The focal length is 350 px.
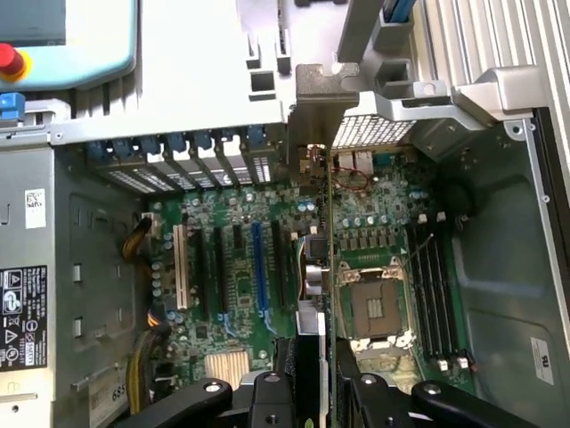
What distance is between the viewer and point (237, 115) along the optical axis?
238 mm

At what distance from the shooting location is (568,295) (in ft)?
0.728

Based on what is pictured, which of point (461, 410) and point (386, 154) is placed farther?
point (386, 154)

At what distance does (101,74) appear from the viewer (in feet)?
1.280

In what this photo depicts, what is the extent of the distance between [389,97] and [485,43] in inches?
6.12

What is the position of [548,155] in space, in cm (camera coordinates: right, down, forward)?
(17.8, -4.2, 23.3)

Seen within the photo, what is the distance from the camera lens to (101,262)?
0.946 ft

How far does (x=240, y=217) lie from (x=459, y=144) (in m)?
0.221

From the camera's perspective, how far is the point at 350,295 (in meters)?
0.367

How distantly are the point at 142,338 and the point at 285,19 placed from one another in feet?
1.284

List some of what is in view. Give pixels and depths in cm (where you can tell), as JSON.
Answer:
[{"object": "gpu", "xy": [328, 267]}, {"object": "motherboard", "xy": [232, 294], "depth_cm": 36.8}, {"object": "CPU socket", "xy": [374, 307], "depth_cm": 36.6}]

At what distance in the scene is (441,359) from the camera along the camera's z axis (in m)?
0.346

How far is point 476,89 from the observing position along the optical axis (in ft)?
0.800

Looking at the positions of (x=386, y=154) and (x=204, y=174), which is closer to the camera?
(x=204, y=174)

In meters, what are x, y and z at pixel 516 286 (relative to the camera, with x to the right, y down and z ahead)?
(0.180, 0.053, 0.270)

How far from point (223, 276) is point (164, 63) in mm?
268

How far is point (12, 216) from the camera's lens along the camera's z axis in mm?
231

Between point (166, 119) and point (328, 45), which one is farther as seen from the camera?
point (328, 45)
